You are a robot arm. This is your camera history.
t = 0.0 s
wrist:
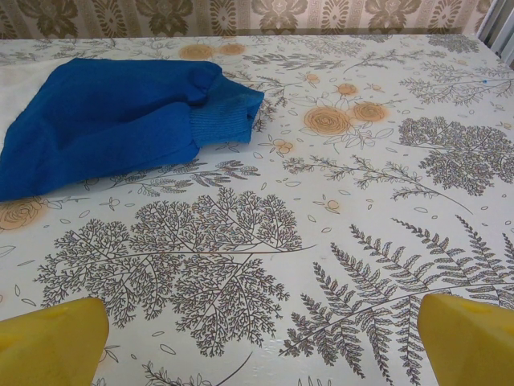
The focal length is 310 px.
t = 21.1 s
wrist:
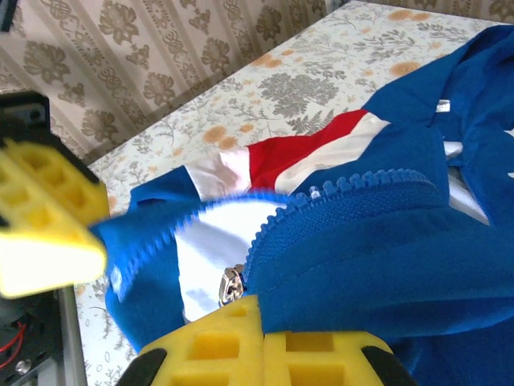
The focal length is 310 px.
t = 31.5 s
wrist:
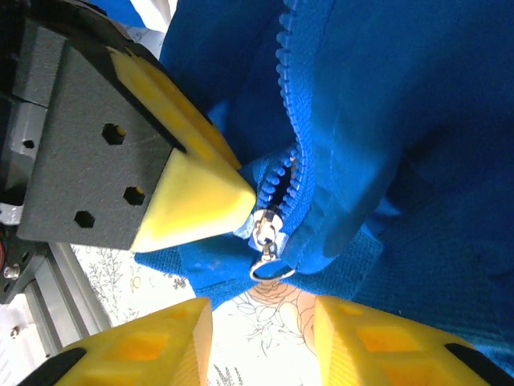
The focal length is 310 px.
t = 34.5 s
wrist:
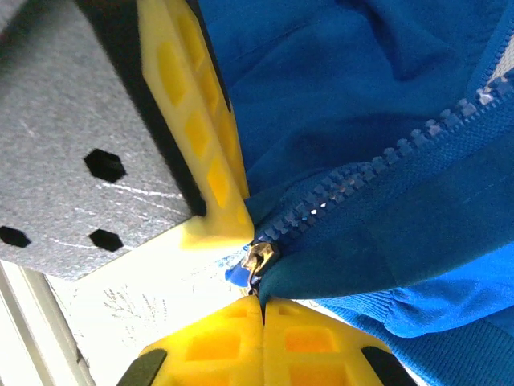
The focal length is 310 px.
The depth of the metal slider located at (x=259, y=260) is 4 inches.
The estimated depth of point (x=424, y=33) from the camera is 7 inches.
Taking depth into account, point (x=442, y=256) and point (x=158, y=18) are 3 inches apart.
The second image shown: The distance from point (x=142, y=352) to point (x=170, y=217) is 3 inches.
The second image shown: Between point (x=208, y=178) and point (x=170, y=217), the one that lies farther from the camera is point (x=208, y=178).
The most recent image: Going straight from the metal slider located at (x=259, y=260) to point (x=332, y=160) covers 3 inches.
